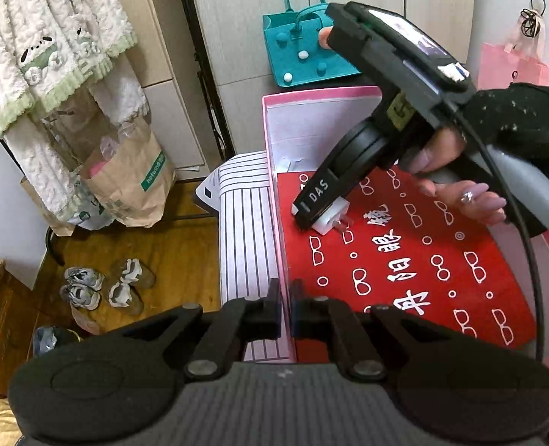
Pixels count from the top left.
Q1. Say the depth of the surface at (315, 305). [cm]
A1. 10.4 cm

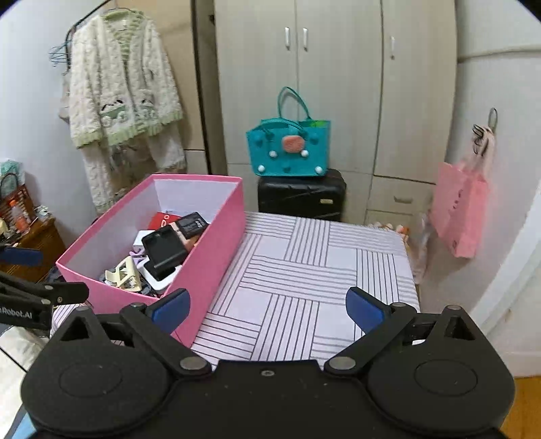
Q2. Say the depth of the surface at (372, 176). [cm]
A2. 109.2 cm

